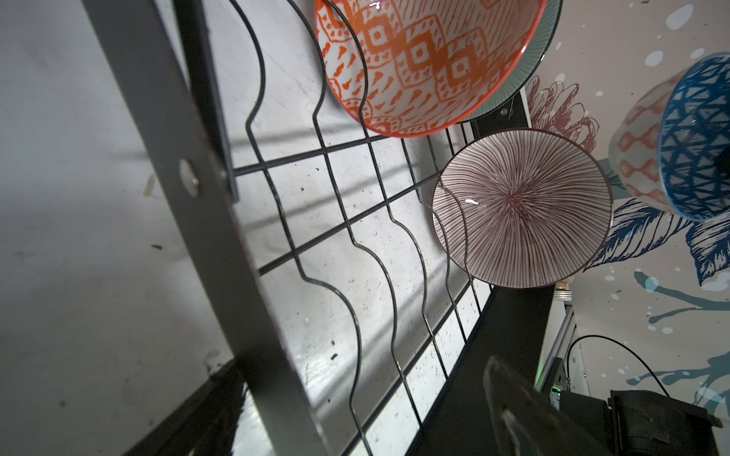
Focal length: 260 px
1. to reach the orange bowl near column 442, row 49 do the jaws go right? Format: JSON
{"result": true}
2. wrist camera: gripper needs up or down to point at the orange bowl near column 442, row 49? Format: JSON
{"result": "up"}
3. how far sideways is the dish rack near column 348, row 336 from the tool tip
Use m. Format: JSON Count left as positive.
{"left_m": 0.008}
4. You're trying to reach the grey striped bowl near column 528, row 186. Move left or right? Format: JSON
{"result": "right"}
5. How far ahead along the tool axis is the orange bowl near column 442, row 49 from the TCP (m)? Format: JSON
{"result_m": 0.130}
6. How far forward until the jaws are level with the grey striped bowl near column 528, row 186 (m)? Format: JSON
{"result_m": 0.125}
7. What's the depth of the dish rack in this frame (m)? Format: JSON
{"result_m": 0.152}
